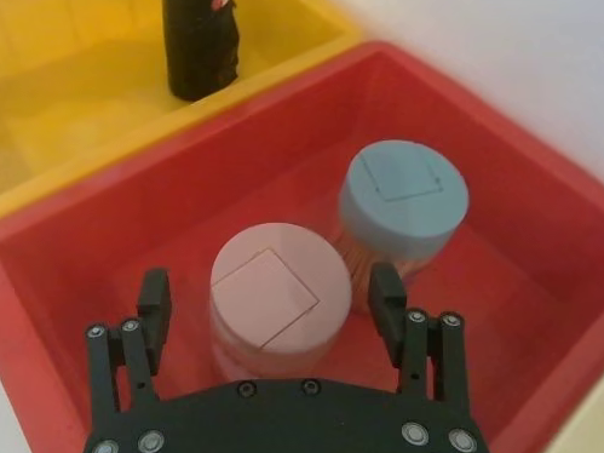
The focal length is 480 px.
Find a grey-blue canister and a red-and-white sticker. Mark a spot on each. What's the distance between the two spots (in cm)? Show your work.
Grey-blue canister: at (402, 193), depth: about 19.4 cm
Red-and-white sticker: at (219, 1), depth: about 28.6 cm
Difference in the image plane: about 13.7 cm
Depth difference = 28.6 - 19.4 = 9.2 cm
Straight-line distance = sqrt(difference in the image plane^2 + depth difference^2) = sqrt(13.7^2 + 9.2^2) = 16.5 cm
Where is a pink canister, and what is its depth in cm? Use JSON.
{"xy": [281, 290], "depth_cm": 16.5}
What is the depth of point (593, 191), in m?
0.219
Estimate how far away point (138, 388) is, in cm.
12.6
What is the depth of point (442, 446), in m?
0.097
